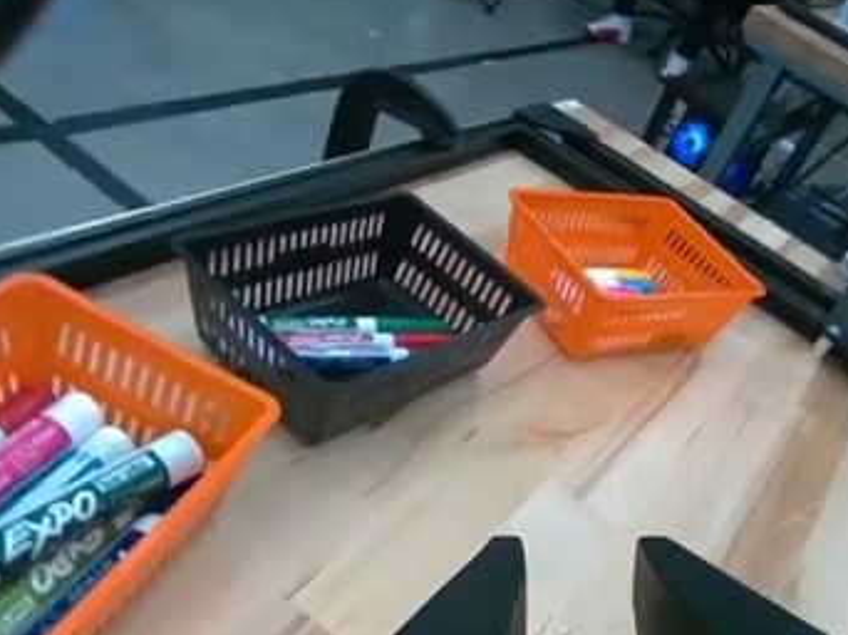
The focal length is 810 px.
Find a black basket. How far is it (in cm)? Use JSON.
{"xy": [368, 256], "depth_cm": 45.8}
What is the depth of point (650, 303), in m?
0.484
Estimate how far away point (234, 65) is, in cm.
254.5
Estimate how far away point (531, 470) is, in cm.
41.4
